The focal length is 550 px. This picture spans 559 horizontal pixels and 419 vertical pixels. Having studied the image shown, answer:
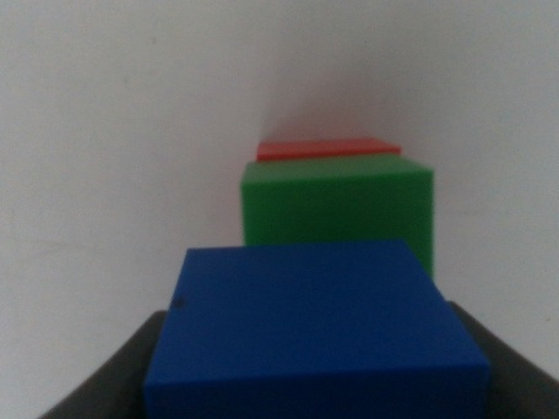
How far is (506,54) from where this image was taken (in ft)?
0.772

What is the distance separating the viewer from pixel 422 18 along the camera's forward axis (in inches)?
9.07

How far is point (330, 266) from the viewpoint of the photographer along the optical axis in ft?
0.461

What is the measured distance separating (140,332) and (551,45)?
213mm

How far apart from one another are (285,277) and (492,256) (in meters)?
0.151

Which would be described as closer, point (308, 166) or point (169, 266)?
point (308, 166)

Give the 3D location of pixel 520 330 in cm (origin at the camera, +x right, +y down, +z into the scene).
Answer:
(11.2, 5.6, 25.7)

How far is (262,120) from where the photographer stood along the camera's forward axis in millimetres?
229

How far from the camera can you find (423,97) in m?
0.236

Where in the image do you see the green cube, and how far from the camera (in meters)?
(336, 217), 0.174 meters

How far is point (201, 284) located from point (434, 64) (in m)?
0.156

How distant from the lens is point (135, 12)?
0.713ft

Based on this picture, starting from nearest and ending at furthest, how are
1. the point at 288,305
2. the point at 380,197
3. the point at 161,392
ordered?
the point at 161,392 < the point at 288,305 < the point at 380,197

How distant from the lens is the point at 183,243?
23.5cm

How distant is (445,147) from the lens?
0.787ft

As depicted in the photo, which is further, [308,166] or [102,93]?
[102,93]

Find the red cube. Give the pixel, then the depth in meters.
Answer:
[327,148], 0.221 meters

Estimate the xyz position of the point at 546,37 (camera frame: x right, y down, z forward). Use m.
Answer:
(0.114, -0.073, 0.235)

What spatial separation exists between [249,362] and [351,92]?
160 mm

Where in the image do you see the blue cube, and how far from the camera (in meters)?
(314, 338), 0.105 meters
